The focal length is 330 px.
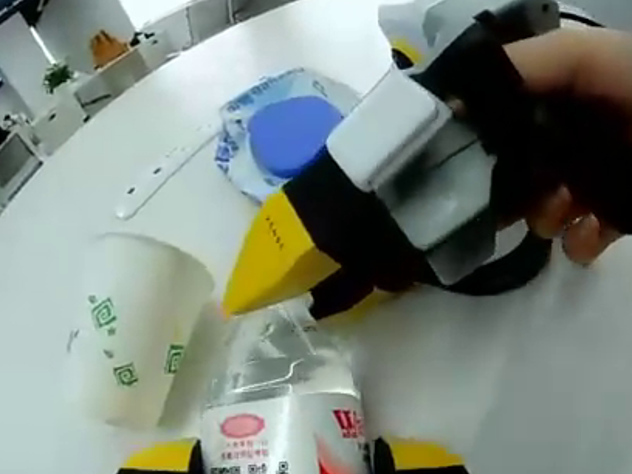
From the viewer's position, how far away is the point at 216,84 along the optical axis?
467mm

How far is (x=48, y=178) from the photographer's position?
0.506 m

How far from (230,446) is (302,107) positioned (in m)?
0.258

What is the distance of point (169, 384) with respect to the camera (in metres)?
0.130

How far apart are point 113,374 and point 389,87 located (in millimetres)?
145

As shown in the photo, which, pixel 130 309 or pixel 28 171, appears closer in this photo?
pixel 130 309

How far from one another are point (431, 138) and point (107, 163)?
469 mm

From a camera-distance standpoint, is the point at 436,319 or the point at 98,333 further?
the point at 436,319

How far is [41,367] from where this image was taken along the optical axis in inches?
7.35

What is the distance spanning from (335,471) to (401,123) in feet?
0.303

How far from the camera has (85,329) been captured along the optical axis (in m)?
0.116

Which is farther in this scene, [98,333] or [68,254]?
[68,254]

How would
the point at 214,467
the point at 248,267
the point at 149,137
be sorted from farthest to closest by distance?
the point at 149,137 → the point at 248,267 → the point at 214,467

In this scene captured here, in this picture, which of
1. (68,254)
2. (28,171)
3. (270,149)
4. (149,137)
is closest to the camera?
(270,149)

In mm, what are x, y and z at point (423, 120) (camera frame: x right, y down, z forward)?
(26, -29, 73)

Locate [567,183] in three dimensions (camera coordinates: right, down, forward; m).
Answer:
(0.088, -0.023, 0.090)

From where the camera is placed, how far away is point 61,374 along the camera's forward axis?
177mm

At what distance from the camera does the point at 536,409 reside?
0.344ft

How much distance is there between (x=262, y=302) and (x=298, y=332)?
0.051ft

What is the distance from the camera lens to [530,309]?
136 mm

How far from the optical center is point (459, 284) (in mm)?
149

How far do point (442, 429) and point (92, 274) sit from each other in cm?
17.1

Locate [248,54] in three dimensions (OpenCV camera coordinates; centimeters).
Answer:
(-12.1, -35.1, 54.9)
